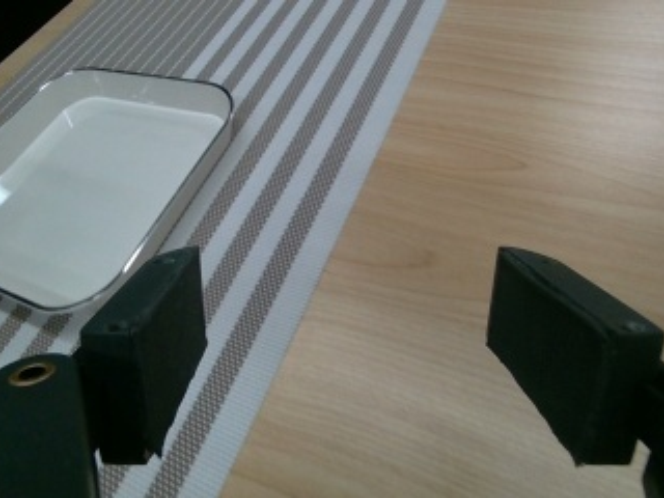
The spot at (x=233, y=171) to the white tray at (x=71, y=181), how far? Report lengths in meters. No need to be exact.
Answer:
0.10 meters.
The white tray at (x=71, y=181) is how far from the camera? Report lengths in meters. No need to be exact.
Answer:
0.26 meters.
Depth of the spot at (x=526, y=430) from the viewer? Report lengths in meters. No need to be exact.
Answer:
0.15 meters.
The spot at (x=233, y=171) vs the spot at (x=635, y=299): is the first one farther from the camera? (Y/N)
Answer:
Y.
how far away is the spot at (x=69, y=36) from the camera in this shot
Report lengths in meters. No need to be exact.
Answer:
0.36 meters.
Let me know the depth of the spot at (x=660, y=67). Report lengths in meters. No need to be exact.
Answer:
0.23 meters.
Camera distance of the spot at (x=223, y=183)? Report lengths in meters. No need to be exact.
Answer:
0.24 meters.
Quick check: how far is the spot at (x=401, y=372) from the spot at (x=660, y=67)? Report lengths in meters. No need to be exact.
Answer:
0.21 meters.
